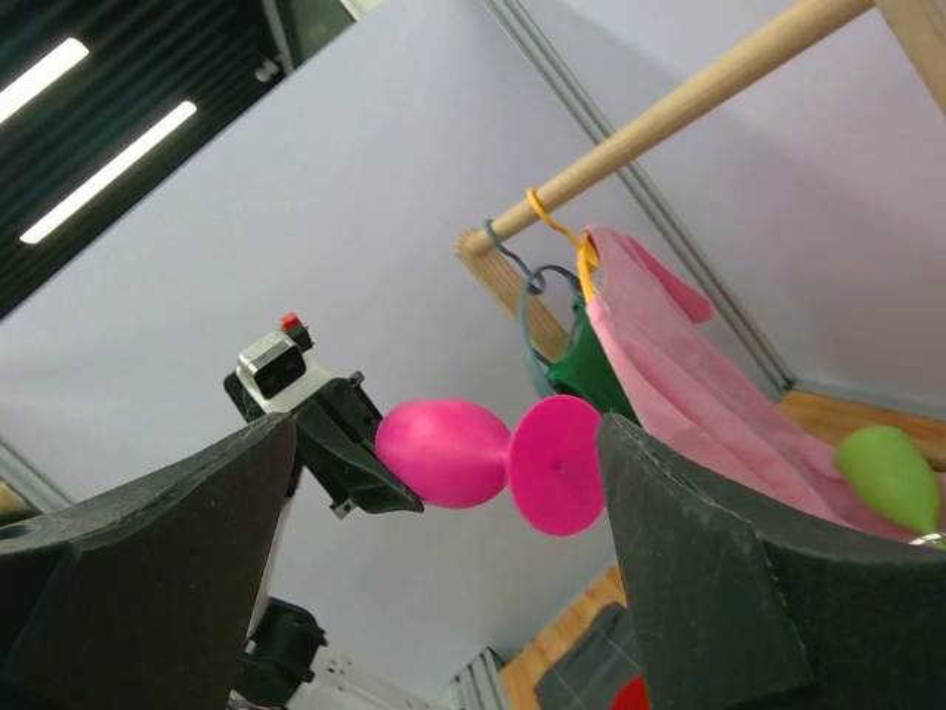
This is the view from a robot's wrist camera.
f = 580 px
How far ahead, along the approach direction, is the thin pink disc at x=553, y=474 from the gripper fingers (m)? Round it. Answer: About 0.06 m.
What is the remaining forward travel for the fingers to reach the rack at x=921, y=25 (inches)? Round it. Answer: About 10 in along the axis.
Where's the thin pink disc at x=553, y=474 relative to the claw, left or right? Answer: For the thin pink disc at x=553, y=474, it's right.
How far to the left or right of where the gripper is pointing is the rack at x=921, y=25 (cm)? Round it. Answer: 25 cm to the right, approximately.
